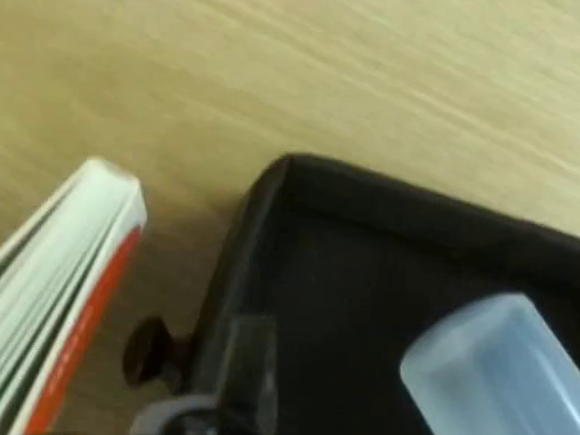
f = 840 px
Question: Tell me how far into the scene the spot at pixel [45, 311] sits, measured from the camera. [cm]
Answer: Maybe 20.8 cm.

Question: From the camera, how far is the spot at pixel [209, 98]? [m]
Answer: 0.308 m from the camera.

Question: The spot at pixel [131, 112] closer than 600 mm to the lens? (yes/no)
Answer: yes

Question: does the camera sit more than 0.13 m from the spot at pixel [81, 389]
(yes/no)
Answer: yes

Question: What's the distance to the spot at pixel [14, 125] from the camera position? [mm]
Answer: I'd say 298 mm.

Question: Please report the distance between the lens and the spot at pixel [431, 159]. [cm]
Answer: It's 31.6 cm away.

